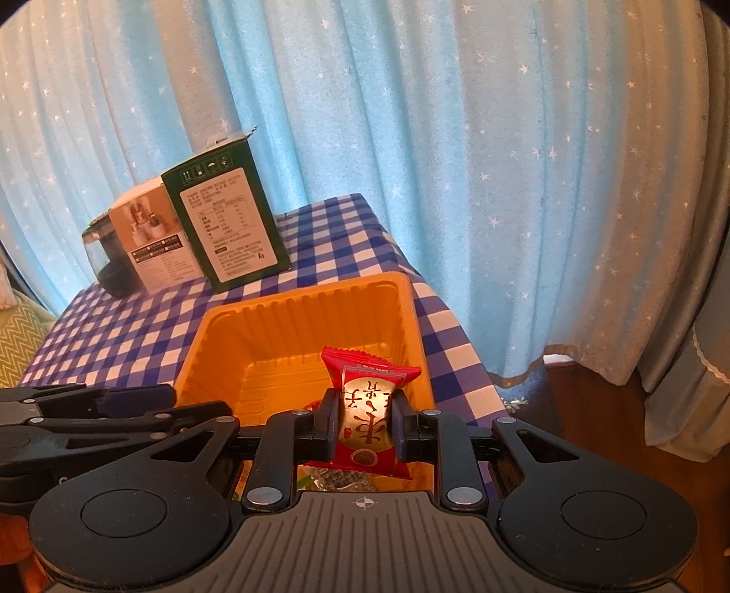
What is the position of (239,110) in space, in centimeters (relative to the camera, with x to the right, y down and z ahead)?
(-26.3, -43.5, 59.9)

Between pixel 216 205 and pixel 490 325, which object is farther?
pixel 490 325

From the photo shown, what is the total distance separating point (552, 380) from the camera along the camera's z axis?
108.4 cm

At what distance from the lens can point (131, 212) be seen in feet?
1.503

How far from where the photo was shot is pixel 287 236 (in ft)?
1.936

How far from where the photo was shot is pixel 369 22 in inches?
20.02

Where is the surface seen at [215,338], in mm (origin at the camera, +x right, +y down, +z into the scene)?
(-151, 23, 328)

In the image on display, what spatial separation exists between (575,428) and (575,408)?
0.261 ft

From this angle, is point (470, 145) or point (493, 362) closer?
point (470, 145)

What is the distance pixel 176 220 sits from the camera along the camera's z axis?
1.581 feet

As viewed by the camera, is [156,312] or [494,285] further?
[494,285]

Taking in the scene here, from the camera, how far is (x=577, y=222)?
73.7 centimetres

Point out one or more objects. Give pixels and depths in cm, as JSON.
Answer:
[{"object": "single red snack packet", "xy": [367, 410], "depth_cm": 12.8}, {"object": "dark jar", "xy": [106, 262], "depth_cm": 55.5}]

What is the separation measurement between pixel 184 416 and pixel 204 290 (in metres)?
0.405

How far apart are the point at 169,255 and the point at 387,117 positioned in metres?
0.513

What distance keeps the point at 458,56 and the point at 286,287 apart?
0.548 meters

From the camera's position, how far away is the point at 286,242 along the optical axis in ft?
1.863

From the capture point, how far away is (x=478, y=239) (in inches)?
30.60
